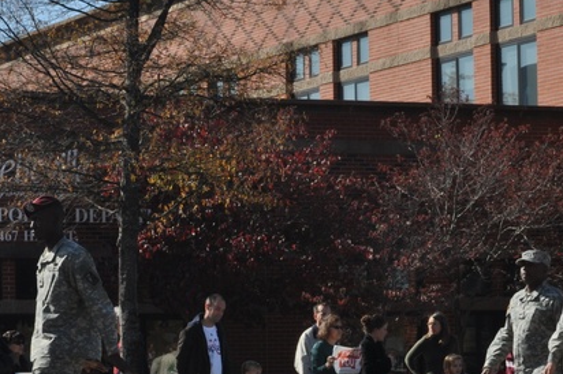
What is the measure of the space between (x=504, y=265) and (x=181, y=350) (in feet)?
48.8

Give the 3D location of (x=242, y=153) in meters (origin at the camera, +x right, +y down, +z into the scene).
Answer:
(-0.44, -0.37, 18.95)

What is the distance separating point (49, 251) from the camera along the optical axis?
10.9 meters

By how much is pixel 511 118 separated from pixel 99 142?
1406cm

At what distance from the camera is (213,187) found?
20.6m

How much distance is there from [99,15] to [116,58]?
2.01 ft

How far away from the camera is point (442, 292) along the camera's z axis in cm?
2711

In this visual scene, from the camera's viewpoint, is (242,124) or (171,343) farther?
(171,343)

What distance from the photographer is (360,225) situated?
25.9 m

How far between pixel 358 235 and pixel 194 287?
104 inches

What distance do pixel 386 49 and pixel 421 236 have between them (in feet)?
37.1

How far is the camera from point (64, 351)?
34.9 feet

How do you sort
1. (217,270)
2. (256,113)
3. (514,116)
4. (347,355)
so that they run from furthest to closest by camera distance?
(514,116)
(217,270)
(256,113)
(347,355)

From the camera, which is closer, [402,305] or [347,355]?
[347,355]

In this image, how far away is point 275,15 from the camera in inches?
1593

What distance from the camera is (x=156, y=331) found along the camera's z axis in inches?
1150

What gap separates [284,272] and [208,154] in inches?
261

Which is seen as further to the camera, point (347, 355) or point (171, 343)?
point (171, 343)

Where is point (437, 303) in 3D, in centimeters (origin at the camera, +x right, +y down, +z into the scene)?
(250, 187, 2719)

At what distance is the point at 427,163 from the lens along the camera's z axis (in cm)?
2819

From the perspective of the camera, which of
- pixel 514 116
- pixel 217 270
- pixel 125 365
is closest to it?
pixel 125 365

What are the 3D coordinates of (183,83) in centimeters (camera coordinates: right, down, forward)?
(-106, -112, 1836)

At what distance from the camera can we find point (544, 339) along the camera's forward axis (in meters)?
13.4
